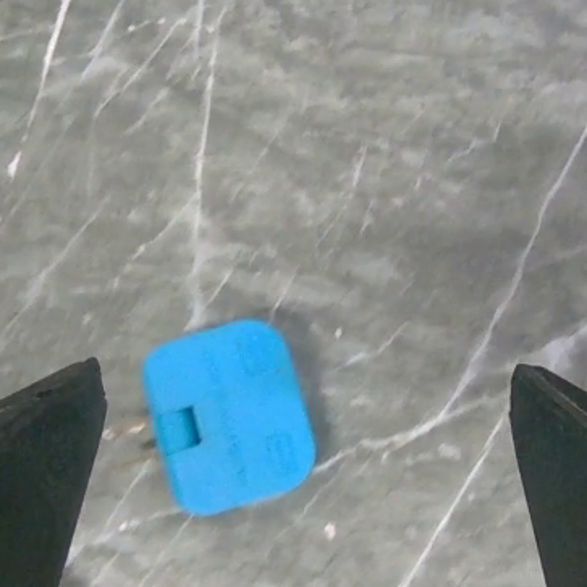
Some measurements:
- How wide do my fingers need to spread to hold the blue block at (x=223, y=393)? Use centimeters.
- About 5.5 cm.
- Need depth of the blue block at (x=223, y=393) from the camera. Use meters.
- About 0.258 m.
